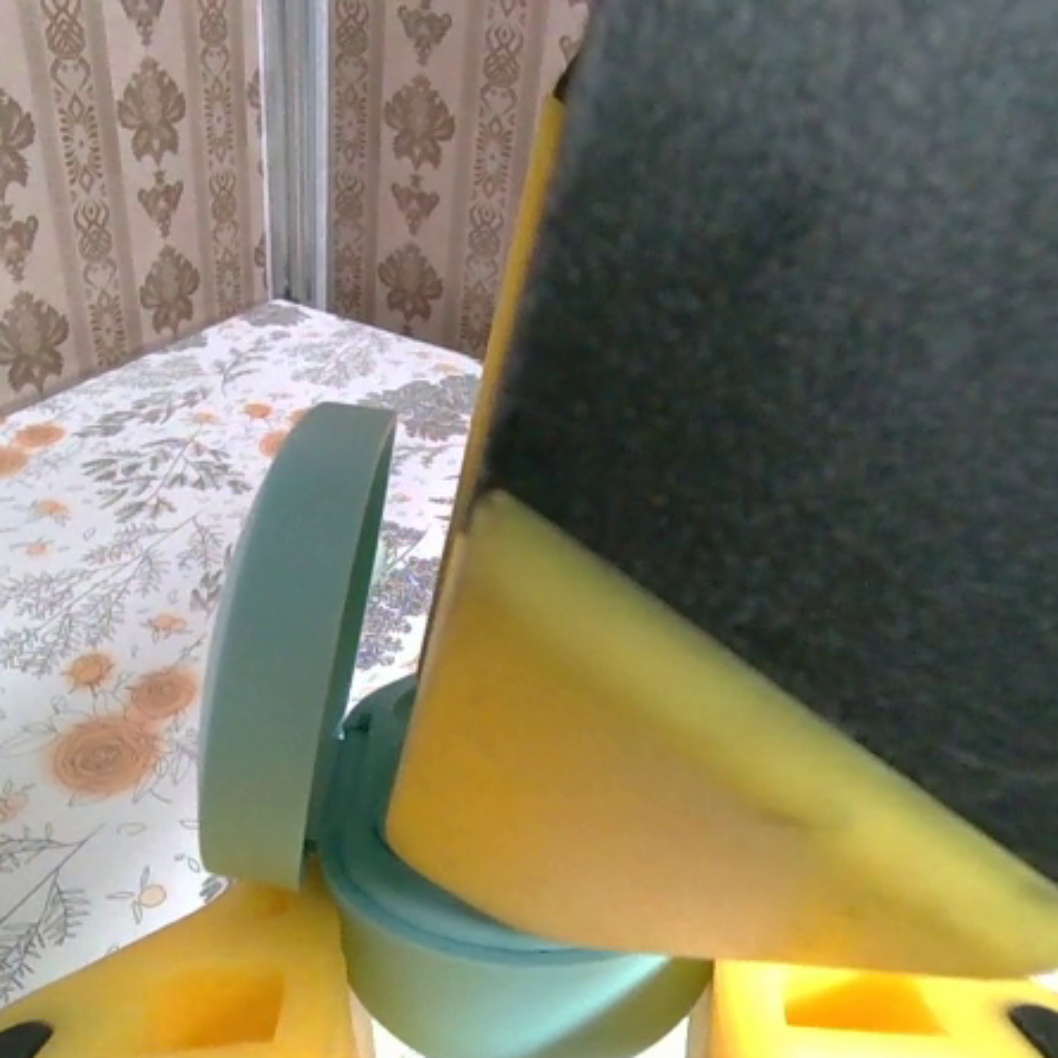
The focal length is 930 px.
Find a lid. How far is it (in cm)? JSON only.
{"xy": [303, 559], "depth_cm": 6.7}
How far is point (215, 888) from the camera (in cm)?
35.1
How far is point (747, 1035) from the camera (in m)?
0.062
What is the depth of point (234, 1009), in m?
0.070
